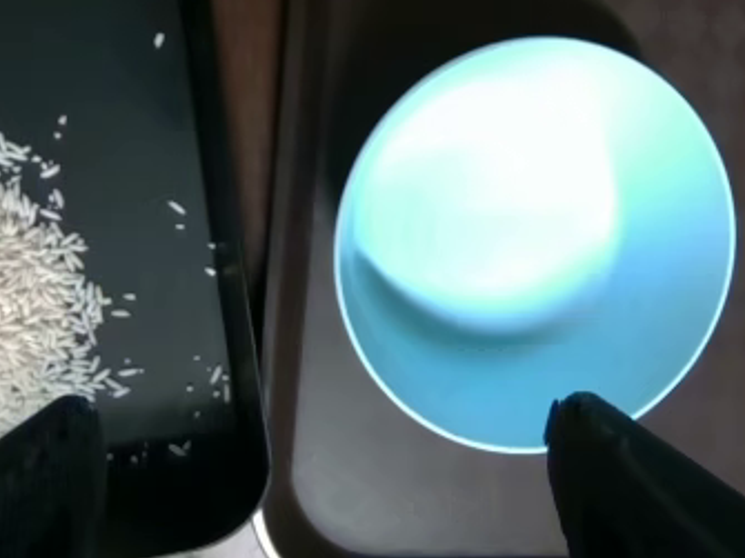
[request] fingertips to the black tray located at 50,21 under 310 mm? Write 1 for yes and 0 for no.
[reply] 1
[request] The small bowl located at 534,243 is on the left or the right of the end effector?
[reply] right
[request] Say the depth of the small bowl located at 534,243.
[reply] approx. 255 mm
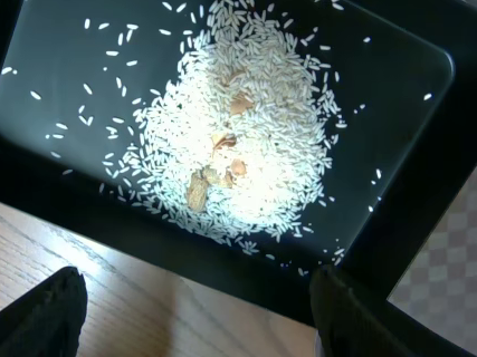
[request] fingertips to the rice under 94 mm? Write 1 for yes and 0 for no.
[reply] 0
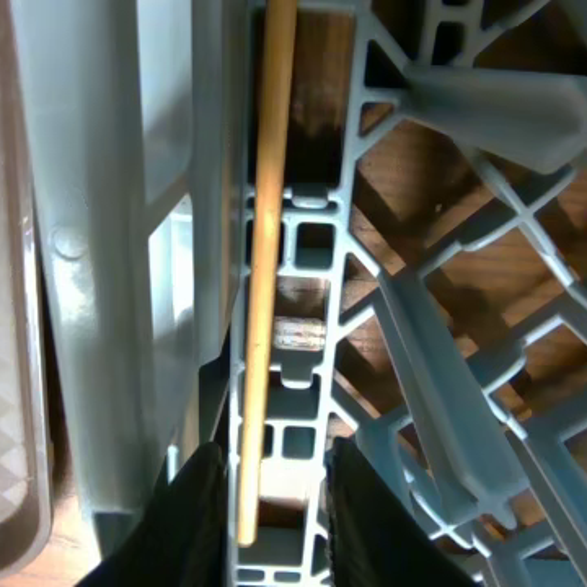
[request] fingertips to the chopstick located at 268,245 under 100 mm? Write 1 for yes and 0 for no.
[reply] 1
